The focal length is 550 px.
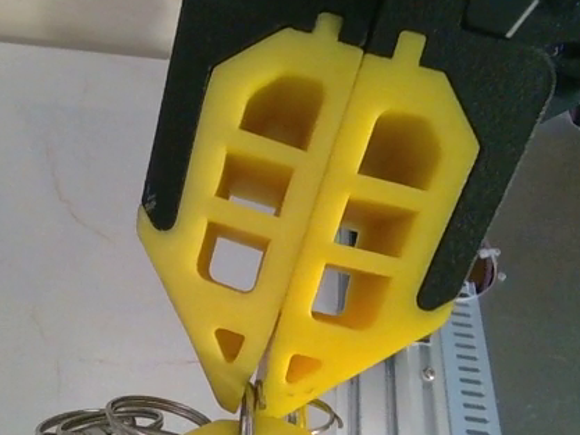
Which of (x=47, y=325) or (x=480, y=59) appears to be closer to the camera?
(x=480, y=59)

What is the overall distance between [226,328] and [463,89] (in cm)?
5.0

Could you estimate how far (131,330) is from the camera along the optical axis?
455 millimetres

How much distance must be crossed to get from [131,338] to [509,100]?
0.422 metres

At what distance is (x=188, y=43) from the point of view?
0.078 metres

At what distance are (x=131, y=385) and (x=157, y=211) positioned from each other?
14.97 inches

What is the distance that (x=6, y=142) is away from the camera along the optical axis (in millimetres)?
592

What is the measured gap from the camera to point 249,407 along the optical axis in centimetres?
8.8

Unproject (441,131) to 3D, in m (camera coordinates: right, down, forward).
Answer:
(0.021, -0.012, 0.080)

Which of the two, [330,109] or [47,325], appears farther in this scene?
[47,325]

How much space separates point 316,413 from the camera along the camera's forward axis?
1.394 feet

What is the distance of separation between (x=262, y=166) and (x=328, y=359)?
0.033 meters

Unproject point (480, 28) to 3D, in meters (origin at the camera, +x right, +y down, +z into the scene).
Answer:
(0.025, -0.025, 0.077)

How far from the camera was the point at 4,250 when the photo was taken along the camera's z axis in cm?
49.4

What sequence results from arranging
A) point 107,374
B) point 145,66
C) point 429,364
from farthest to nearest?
point 145,66 → point 429,364 → point 107,374

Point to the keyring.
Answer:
[248, 399]

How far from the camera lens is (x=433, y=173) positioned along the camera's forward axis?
8.2cm

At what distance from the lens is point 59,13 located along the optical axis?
28.29 inches
